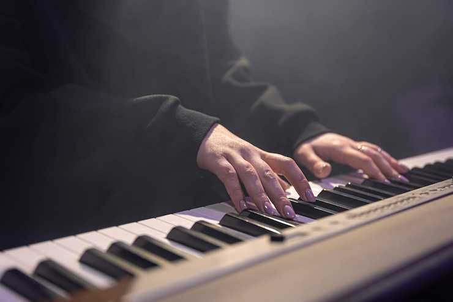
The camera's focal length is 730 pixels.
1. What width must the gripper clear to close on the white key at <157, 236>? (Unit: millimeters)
Approximately 24 mm.
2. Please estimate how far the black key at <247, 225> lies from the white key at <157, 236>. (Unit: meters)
Approximately 0.118 m.
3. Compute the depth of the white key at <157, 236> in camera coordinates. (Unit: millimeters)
Approximately 883 mm.
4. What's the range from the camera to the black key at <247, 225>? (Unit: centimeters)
Approximately 92.4 cm.
